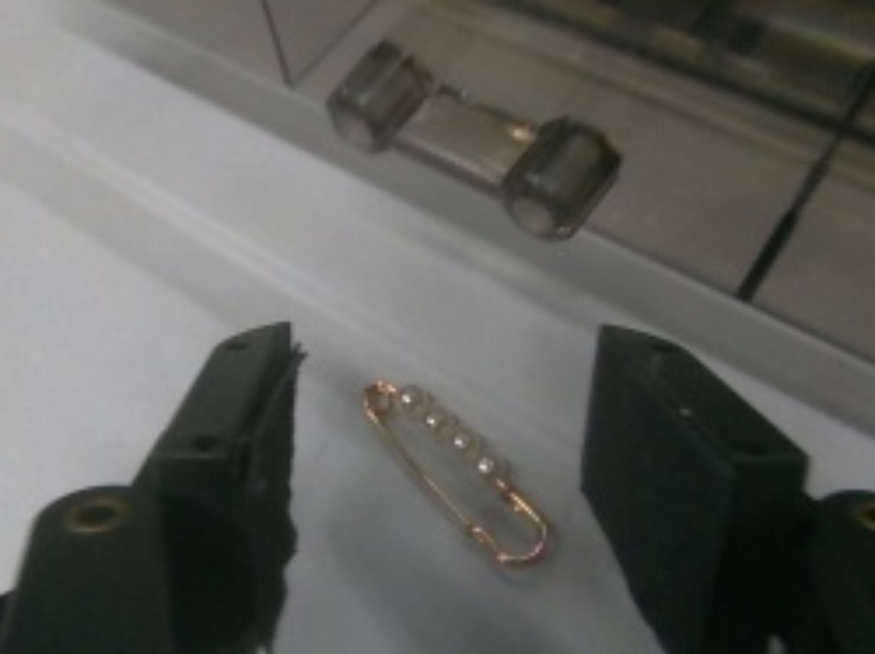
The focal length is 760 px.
the small gold pin breadth: 0.5 inches
length (the small gold pin): 1.5 inches
distance camera to the small gold pin: 4.8 inches
